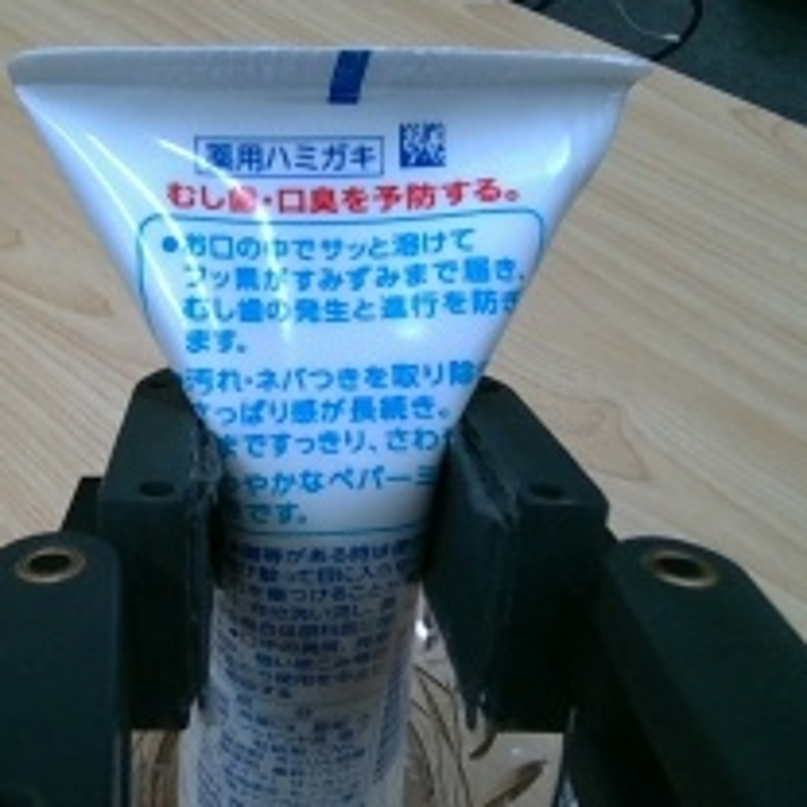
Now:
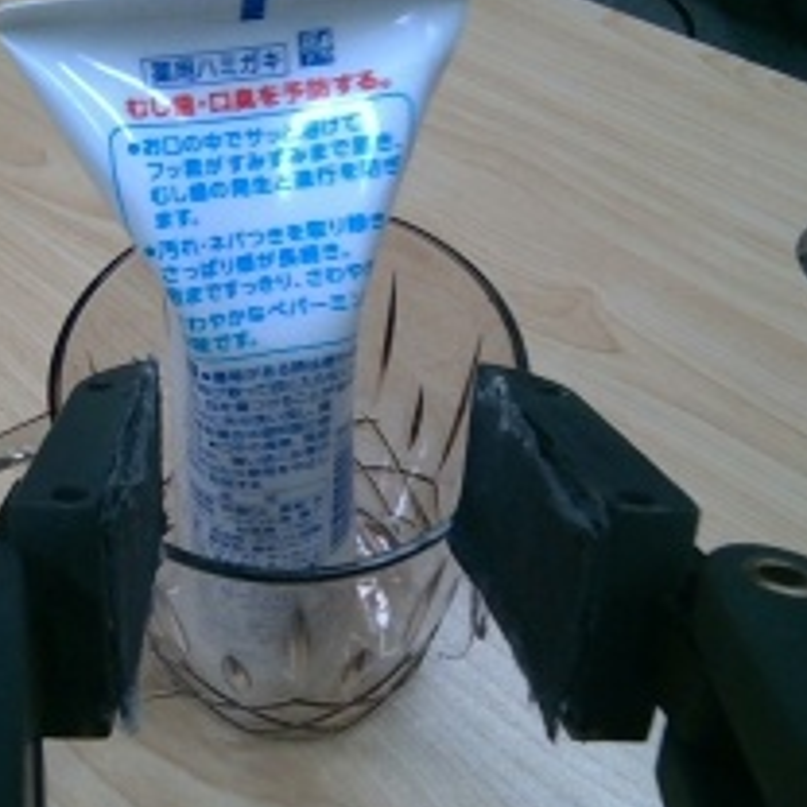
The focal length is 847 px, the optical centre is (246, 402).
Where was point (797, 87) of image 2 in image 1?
out of view
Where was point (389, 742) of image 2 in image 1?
out of view
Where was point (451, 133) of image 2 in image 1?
hidden
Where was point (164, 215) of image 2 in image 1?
moved
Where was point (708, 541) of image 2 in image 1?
hidden
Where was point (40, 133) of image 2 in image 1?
[15, 208]
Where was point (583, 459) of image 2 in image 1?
on the gripper
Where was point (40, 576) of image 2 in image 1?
on the gripper
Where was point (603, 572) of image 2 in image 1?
on the gripper
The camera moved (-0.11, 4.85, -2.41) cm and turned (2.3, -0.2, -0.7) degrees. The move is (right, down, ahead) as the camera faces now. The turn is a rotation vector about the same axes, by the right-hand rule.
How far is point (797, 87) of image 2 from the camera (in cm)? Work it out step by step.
Match in image 1: out of view, so can't triangulate
Depth ≈ 33.5 cm
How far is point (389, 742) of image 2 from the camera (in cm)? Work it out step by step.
Match in image 1: out of view, so can't triangulate
Depth ≈ 19.6 cm
